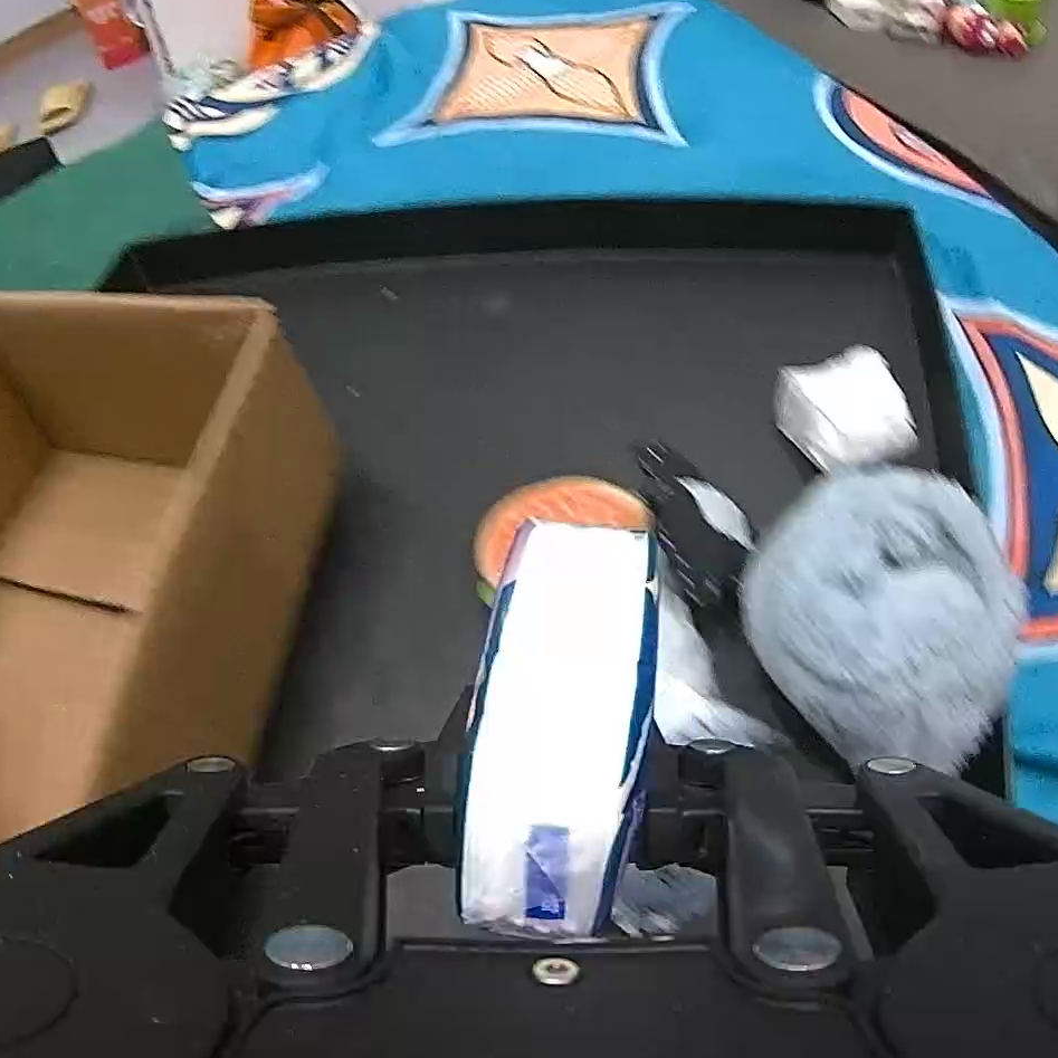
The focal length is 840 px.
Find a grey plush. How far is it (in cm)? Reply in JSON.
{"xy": [885, 610], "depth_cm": 20.7}
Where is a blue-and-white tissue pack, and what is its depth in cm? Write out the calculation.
Position in the image: (564, 698)
Edge pixels: (471, 713), (646, 745)
Size in the image = √((646 - 471)² + (745 - 713)²) = 178 px
Real size ≈ 2.1 cm
Depth = focal length × real size / size in the image = 840 × 2.1 / 178 = 9.9 cm
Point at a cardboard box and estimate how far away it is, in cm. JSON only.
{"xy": [84, 553], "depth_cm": 31.1}
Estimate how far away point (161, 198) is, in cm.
48.9
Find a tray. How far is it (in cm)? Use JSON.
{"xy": [532, 329], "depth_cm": 36.5}
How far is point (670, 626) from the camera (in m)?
0.25
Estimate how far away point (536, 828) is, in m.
0.09
